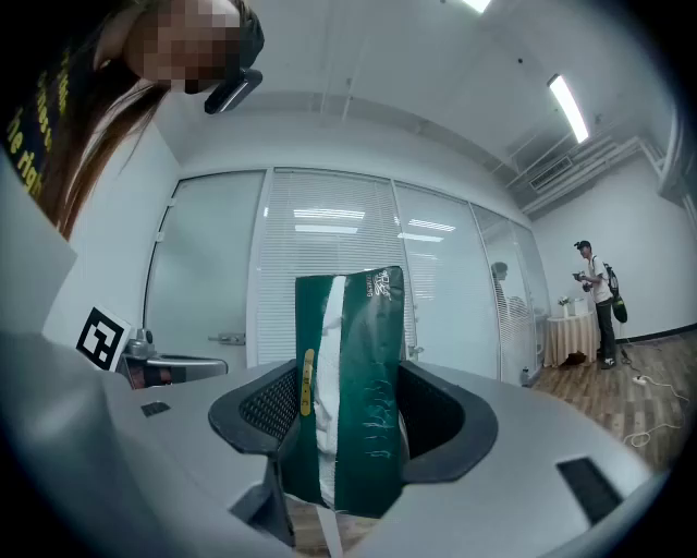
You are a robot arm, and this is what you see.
1. What depth would a depth sensor at the camera report for the spot at pixel (x=315, y=235)?
A. 189.8 centimetres B. 110.5 centimetres
B.
2. How far from the camera would you say the spot at pixel (x=399, y=237) is?
A. 65.0 centimetres B. 33.5 centimetres C. 126.4 centimetres D. 17.2 centimetres
C.
3. Checking: how far is the spot at pixel (x=399, y=237) from the spot at pixel (x=314, y=274)?
A. 72.5 centimetres B. 146.4 centimetres
A.
4. What's the camera's distance to the spot at pixel (x=237, y=360)?
A. 80.0 centimetres B. 31.2 centimetres C. 50.0 centimetres
A.
